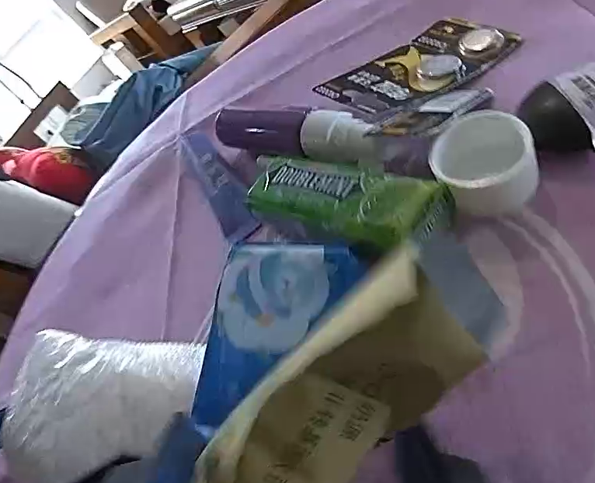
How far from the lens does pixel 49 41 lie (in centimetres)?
311.7

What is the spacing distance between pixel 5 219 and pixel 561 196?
2.985 ft

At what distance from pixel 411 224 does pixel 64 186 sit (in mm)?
1017

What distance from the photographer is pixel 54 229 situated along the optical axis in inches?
33.68

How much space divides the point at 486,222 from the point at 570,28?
0.353 feet

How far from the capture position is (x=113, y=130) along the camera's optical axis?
3.036 feet

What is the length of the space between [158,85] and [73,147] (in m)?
0.237

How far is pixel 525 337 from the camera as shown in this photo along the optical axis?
115 millimetres

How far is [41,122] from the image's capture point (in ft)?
8.954

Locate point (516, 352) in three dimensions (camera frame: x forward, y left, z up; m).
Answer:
(0.114, -0.058, -0.028)

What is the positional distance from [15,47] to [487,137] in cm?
383.1

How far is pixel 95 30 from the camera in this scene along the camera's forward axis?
132.49 inches

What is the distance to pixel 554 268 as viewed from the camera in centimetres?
12.0

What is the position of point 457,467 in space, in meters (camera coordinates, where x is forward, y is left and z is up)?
(0.083, -0.032, -0.044)

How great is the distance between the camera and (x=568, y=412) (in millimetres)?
96

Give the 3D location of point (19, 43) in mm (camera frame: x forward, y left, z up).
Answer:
(2955, 2070, 1571)

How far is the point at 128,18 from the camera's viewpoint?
2.827 metres
